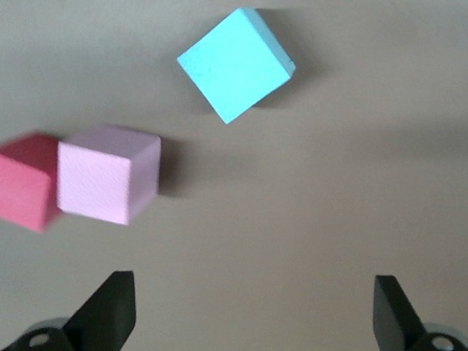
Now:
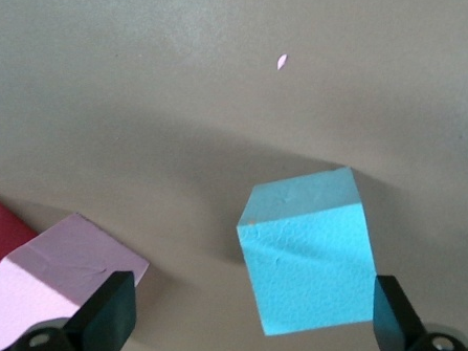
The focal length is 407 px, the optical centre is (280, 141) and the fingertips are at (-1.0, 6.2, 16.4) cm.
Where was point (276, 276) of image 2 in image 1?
[212, 79]
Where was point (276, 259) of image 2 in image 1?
[208, 68]
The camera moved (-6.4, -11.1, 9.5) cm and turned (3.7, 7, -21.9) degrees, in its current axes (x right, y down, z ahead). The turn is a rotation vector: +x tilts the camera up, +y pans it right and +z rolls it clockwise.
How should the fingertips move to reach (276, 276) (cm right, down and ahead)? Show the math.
Match in image 1: (212, 79)
Lens distortion: small
With the camera's turn undone = (212, 79) rotated by (-3.7, -7, 21.9) degrees = (186, 73)
Disparity in y = 73 - 276 = -203 px
Pixels from centre = 73 - 141 = -68 px
Depth = (focal length * move down - pixels from centre * move ahead) / disparity = (407 * (-11.1) - (-68) * 9.5) / (-203) = (-4517.7 - (-646)) / (-203) = -3871.7 / (-203) = 19.1 cm
Right of the camera = (x - centre x) * depth / focal length = (276 - 280) * 19.1 / 407 = -0.2 cm
Down from the camera = (y - centre y) * depth / focal length = (276 - 141) * 19.1 / 407 = 6.3 cm
From the fingertips = (right, down, depth) - fingertips = (-0.2, 6.3, 19.1) - (-1.0, 6.2, 16.4) = (0.8, 0.1, 2.7) cm
Between the fingers? no
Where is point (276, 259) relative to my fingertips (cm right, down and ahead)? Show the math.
Match in image 1: (208, 68)
Lens distortion: small
With the camera's turn undone = (208, 68) rotated by (-3.7, -7, 21.9) degrees = (186, 62)
Disparity in y = 62 - 259 = -197 px
Pixels from centre = 62 - 141 = -79 px
Depth = (focal length * move down - pixels from centre * move ahead) / disparity = (407 * (-11.1) - (-79) * 9.5) / (-197) = (-4517.7 - (-750.5)) / (-197) = -3767.2 / (-197) = 19.1 cm
Right of the camera = (x - centre x) * depth / focal length = (276 - 280) * 19.1 / 407 = -0.2 cm
Down from the camera = (y - centre y) * depth / focal length = (259 - 141) * 19.1 / 407 = 5.5 cm
From the fingertips = (right, down, depth) - fingertips = (-0.2, 5.5, 19.1) - (-1.0, 6.2, 16.4) = (0.8, -0.7, 2.7) cm
Between the fingers? no
